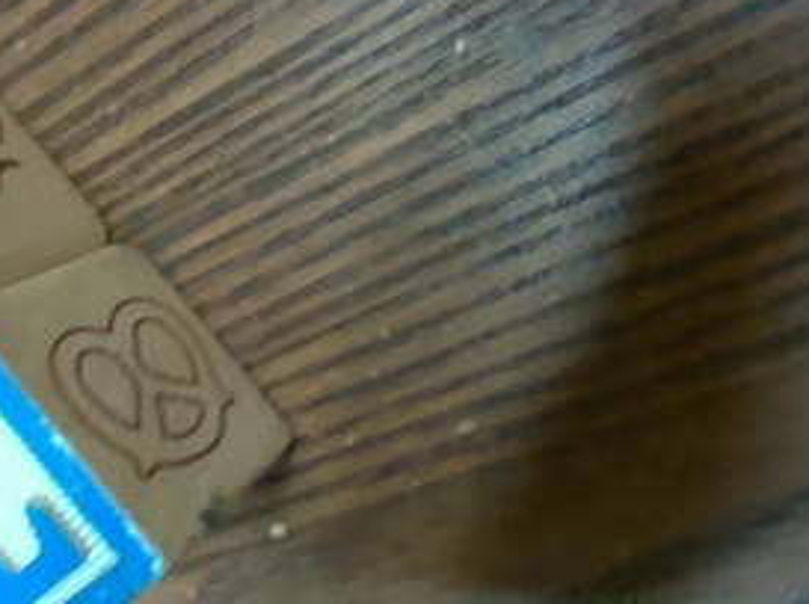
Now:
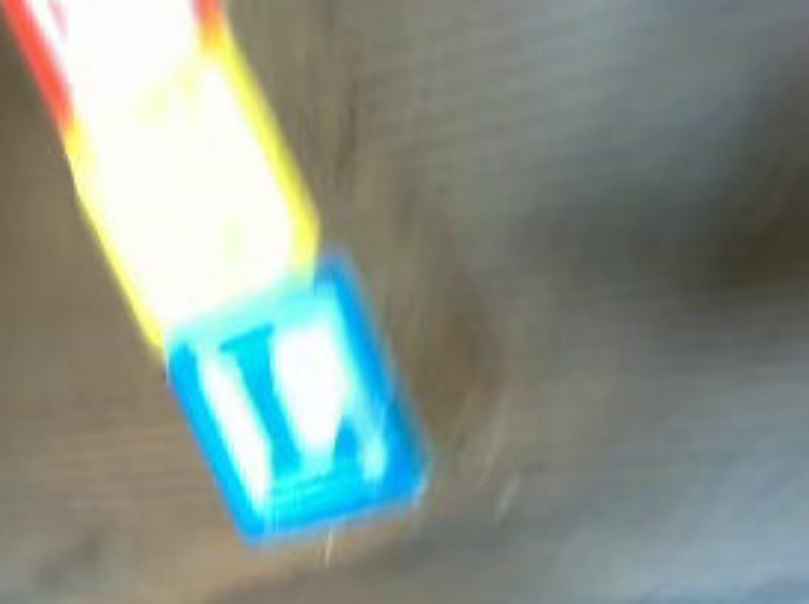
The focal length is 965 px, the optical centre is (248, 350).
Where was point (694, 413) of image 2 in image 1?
[440, 377]
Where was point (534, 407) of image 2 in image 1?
[265, 417]
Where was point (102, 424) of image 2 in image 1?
out of view
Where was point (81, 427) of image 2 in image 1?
out of view
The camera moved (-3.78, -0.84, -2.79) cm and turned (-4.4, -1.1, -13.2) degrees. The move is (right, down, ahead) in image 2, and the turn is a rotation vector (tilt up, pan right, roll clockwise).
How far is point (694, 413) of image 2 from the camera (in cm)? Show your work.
Match in image 1: (440, 377)
Lens distortion: small
With the camera's turn undone = (440, 377) rotated by (4.4, 1.1, 13.2) degrees = (456, 349)
Shift in x = 456 − 694 = -238 px
Pixels from centre = 456 − 248 = 208 px
Depth = (focal length × move right − pixels from centre × move ahead) / shift = (965 × (-3.78) − 208 × (-2.79)) / (-238) = (-3647.7 − (-580.32)) / (-238) = -3067.38 / (-238) = 12.9 cm
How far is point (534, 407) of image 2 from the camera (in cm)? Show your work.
Match in image 1: (265, 417)
Lens distortion: small
With the camera's turn undone = (265, 417) rotated by (4.4, 1.1, 13.2) degrees = (276, 348)
Shift in x = 276 − 534 = -258 px
Pixels from centre = 276 − 248 = 28 px
Depth = (focal length × move right − pixels from centre × move ahead) / shift = (965 × (-3.78) − 28 × (-2.79)) / (-258) = (-3647.7 − (-78.12)) / (-258) = -3569.58 / (-258) = 13.8 cm
